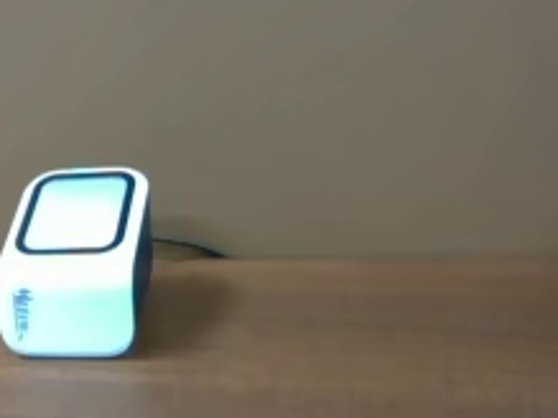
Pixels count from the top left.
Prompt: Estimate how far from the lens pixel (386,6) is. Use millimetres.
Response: About 574 mm from the camera.

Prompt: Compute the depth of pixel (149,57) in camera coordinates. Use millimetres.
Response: Depth: 594 mm.

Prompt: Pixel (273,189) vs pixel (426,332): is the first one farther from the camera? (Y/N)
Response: Y

